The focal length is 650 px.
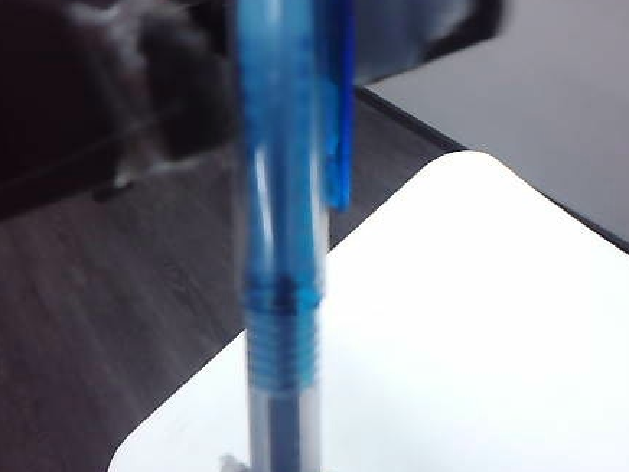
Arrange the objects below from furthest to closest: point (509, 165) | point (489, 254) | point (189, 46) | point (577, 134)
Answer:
point (509, 165) → point (577, 134) → point (489, 254) → point (189, 46)

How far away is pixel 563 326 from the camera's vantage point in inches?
20.05

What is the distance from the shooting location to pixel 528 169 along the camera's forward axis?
1381 mm

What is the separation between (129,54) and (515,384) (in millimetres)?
463

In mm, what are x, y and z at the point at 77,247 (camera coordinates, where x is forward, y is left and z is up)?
(1885, 666, -32)

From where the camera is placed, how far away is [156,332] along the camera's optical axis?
1.588 metres

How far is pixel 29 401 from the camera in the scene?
158.8 cm

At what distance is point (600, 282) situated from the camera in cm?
52.0

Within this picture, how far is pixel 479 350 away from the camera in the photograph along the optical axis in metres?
0.522

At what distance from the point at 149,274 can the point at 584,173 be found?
108.4cm

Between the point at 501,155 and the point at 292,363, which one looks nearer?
the point at 292,363

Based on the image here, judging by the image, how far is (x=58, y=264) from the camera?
6.126 feet

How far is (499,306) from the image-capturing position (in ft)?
1.769

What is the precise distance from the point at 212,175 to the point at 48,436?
2.573ft

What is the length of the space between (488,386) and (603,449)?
0.091 metres

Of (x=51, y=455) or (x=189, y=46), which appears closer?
(x=189, y=46)

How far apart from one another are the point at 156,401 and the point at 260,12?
1.474 m

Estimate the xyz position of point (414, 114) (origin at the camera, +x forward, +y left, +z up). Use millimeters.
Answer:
(1737, -268, 324)

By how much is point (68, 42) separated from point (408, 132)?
1711 millimetres

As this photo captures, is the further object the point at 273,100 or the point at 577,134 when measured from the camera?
the point at 577,134

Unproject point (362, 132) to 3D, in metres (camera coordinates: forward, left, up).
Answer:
(1.827, -0.135, 0.291)

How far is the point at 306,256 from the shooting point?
9.5 centimetres

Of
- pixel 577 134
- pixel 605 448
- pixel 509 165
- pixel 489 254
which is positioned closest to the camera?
pixel 605 448
